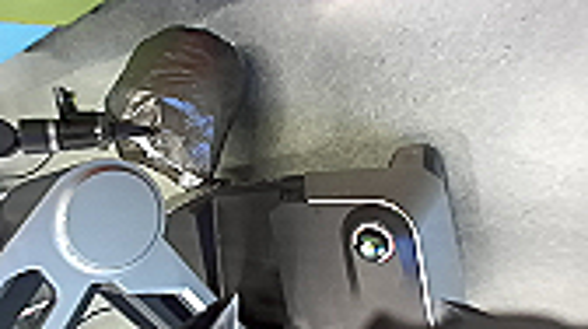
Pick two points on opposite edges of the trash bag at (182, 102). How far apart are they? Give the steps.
Real size ≈ 23.7 cm
Endpoints: (122, 74), (230, 124)
Size in pixels = √((230 − 122)² + (124 − 74)²) = 119 px
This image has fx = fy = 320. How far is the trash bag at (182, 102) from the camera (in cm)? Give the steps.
Distance from the camera = focal length × real size ÷ size in pixels = 320 × 23.7 ÷ 119 = 63.7 cm
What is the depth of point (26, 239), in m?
0.267
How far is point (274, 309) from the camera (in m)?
0.571
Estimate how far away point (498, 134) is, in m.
0.544
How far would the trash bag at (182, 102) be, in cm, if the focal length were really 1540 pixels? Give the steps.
Distance from the camera = focal length × real size ÷ size in pixels = 1540 × 23.7 ÷ 119 = 306.7 cm
